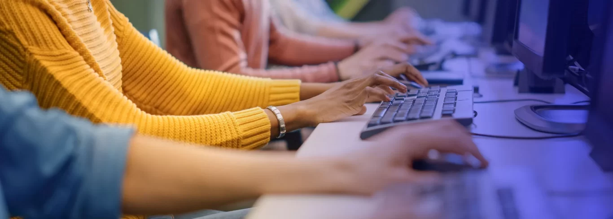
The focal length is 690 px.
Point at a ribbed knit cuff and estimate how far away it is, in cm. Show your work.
Location: (253, 128)
Edge pixels: (248, 109), (258, 146)
Size in pixels = √((258 − 248)² + (146 − 109)²) = 38 px
True size ≈ 7.1 cm
Distance from the camera = focal length × true size / size in pixels = 690 × 7.1 / 38 = 128.9 cm
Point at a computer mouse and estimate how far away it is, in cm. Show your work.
Location: (445, 164)
Edge pixels: (413, 164), (480, 164)
Size in pixels = 480 − 413 = 67 px
True size ≈ 9.6 cm
Distance from the camera = focal length × true size / size in pixels = 690 × 9.6 / 67 = 98.9 cm
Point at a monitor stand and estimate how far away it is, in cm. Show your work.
Location: (549, 111)
Edge pixels: (515, 80), (580, 132)
Size in pixels = √((580 − 515)² + (132 − 80)²) = 83 px
True size ≈ 15.6 cm
Distance from the camera = focal length × true size / size in pixels = 690 × 15.6 / 83 = 129.7 cm
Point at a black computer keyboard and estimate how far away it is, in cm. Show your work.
Location: (422, 108)
Edge pixels: (362, 130), (471, 98)
Size in pixels = √((471 − 362)² + (130 − 98)²) = 114 px
True size ≈ 19.4 cm
Distance from the camera = focal length × true size / size in pixels = 690 × 19.4 / 114 = 117.4 cm
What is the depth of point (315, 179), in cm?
88.8
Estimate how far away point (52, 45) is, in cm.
113.2
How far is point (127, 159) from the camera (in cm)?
83.0
